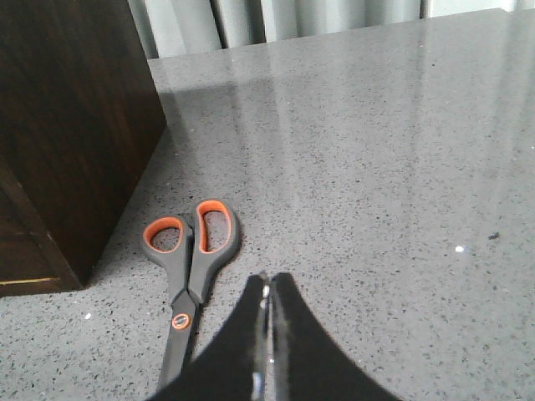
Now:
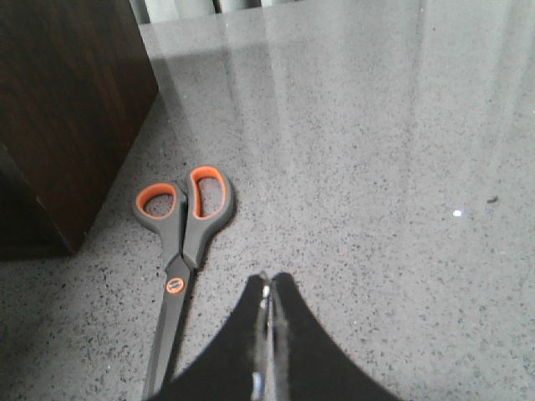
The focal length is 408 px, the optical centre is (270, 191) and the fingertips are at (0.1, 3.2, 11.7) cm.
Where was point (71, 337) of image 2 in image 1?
[77, 374]
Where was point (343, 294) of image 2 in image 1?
[348, 331]
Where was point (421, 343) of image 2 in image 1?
[426, 383]
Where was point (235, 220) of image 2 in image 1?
[240, 255]
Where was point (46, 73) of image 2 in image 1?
[60, 111]
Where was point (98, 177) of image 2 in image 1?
[106, 211]
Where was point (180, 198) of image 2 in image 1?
[187, 232]
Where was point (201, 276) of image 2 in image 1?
[206, 311]
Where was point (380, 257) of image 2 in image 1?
[384, 294]
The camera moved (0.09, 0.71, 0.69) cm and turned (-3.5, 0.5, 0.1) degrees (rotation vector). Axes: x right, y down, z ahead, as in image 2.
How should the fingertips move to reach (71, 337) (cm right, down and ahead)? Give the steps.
Same point in image 1: (77, 374)
Lens distortion: small
Without the rotation = (77, 374) rotated by (3.5, -0.5, -0.1) degrees = (78, 346)
Disparity in y = 346 - 337 = 9 px, too small to triangulate
Depth by eye ≈ 24.3 cm
Right of the camera ≈ -11.7 cm
Down from the camera ≈ 8.6 cm
Offset = (right, down, depth) - fingertips = (-11.7, 8.6, 24.3) - (0.1, 3.2, 11.7) = (-11.8, 5.4, 12.6) cm
If I closed now, would that point be between the fingertips? no
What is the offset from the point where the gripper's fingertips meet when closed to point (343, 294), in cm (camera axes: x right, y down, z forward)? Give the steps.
Same point in image 1: (348, 331)
Lens distortion: small
Without the rotation = (348, 331) rotated by (3.5, -0.5, -0.1) degrees = (343, 303)
Disparity in y = 303 - 294 = 9 px, too small to triangulate
Depth by eye ≈ 23.8 cm
Right of the camera = (x - centre x) · depth / focal length = (343 - 270) · 23.8 / 408 = 4.3 cm
Down from the camera = (y - centre y) · depth / focal length = (294 - 191) · 23.8 / 408 = 6.0 cm
Offset = (right, down, depth) - fingertips = (4.3, 6.0, 23.8) - (0.1, 3.2, 11.7) = (4.2, 2.8, 12.1) cm
If I closed now, would that point be between the fingertips? no
